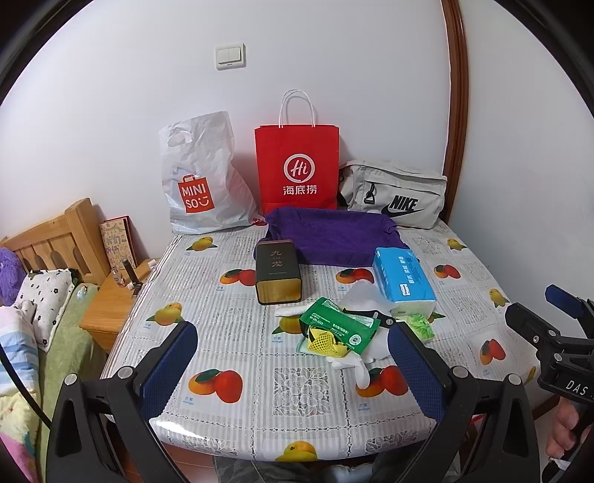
So how far away from us is the purple towel at <334, 238> in this picture?
A: 48.9 in B: 23.0 in C: 10.8 in
Answer: B
Need to know how much deeper the wooden nightstand at <108, 308> is than the white Miniso bag at <201, 178>.
A: 3.8 in B: 8.0 in
Answer: A
Are the camera and the small green tissue pack at <420, 327> separated by more than 30 in?
A: No B: Yes
Answer: A
Depth of the blue tissue pack at <403, 277> from the viewer?
A: 27.9 in B: 15.0 in
Answer: B
Estimate depth: the red paper bag at <297, 171>.
A: 5.8 in B: 23.5 in C: 11.6 in
Answer: B
Is the green wipes packet at <338, 329> more in the foreground than the grey Nike bag at <397, 197>?
A: No B: Yes
Answer: B
Give the depth of pixel <371, 412> relative to the camera.
A: 2.2 in B: 5.9 in C: 3.6 in D: 9.7 in
Answer: D
